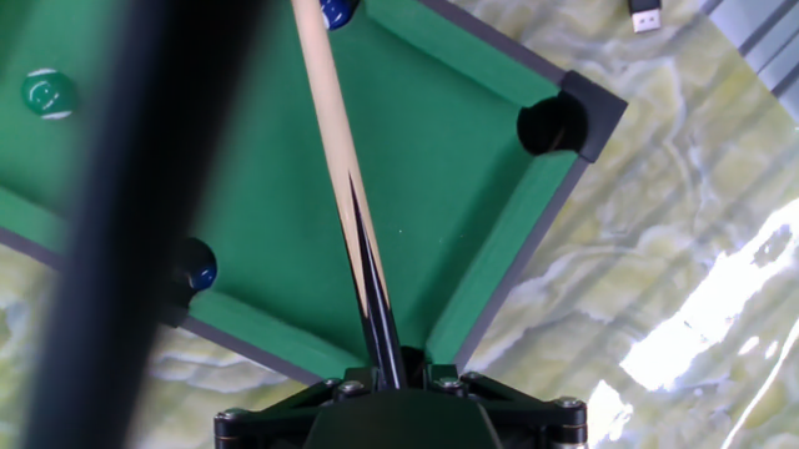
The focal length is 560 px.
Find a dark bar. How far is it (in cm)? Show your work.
Pixel: (179, 57)
Edges: (77, 203), (181, 236)
Span in pixels = √((181 − 77)² + (236 − 203)²) = 109 px
True span ≈ 6.0 cm
Distance from the camera = focal length × true span / span in pixels = 560 × 6.0 / 109 = 30.8 cm
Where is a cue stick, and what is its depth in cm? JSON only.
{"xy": [317, 54], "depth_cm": 29.1}
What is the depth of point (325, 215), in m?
0.34
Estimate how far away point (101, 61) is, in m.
0.31
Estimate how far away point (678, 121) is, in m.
0.40
